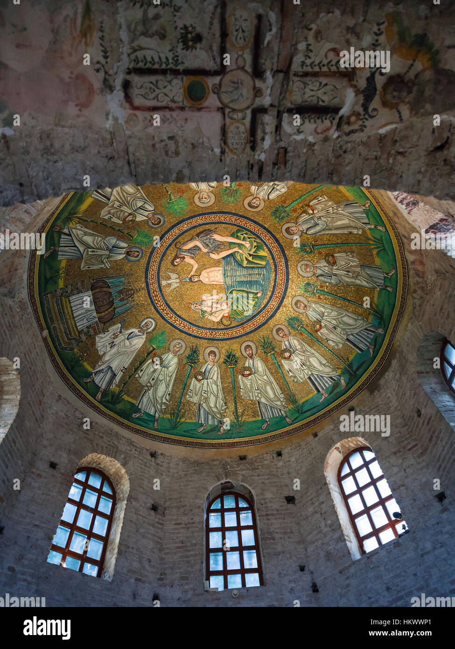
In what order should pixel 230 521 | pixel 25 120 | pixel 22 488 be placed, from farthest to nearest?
pixel 230 521 > pixel 22 488 > pixel 25 120

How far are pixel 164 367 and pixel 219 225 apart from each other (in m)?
3.23

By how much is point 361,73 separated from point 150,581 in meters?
7.88

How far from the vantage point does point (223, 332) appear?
11.5m

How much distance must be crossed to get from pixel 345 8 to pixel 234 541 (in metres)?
8.28

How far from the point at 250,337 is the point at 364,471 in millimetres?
3688

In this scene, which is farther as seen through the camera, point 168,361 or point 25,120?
point 168,361

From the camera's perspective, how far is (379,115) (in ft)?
15.6

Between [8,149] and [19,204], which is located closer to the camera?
[8,149]

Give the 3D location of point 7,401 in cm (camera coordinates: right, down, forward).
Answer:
(-343, 120, 825)

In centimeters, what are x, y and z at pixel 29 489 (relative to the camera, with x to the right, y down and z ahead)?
(-306, 254, 817)

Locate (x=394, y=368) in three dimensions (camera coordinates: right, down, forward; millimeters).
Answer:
(3113, 824, 9891)

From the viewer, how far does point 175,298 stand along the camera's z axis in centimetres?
1117

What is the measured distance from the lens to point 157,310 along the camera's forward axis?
1118 centimetres

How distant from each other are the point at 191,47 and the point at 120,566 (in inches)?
295

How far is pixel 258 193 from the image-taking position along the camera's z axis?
1008 centimetres

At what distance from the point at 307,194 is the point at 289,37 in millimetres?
5493

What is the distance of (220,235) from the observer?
421 inches

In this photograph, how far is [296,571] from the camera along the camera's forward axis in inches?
344

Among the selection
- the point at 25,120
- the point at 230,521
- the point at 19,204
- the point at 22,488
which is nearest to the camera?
the point at 25,120

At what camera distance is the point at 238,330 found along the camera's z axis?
11.5m

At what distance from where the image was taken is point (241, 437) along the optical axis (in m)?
11.2
